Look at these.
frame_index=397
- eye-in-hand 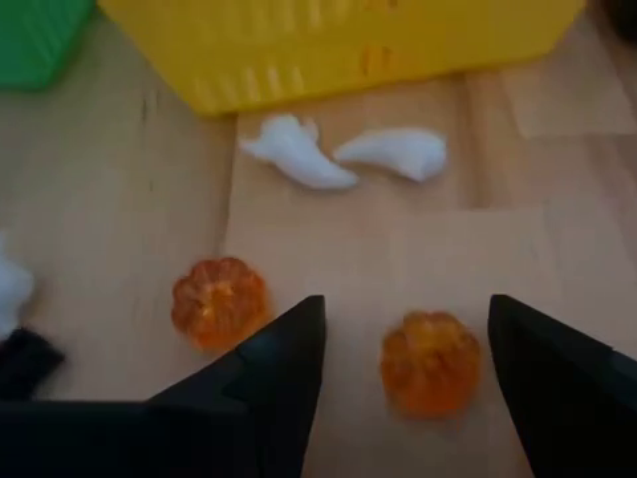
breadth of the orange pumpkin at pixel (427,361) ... 24 millimeters
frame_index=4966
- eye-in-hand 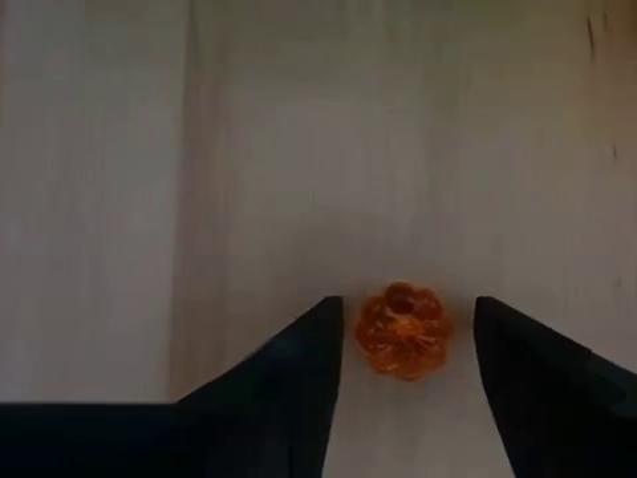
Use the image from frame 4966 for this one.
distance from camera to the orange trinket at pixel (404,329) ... 97 millimeters
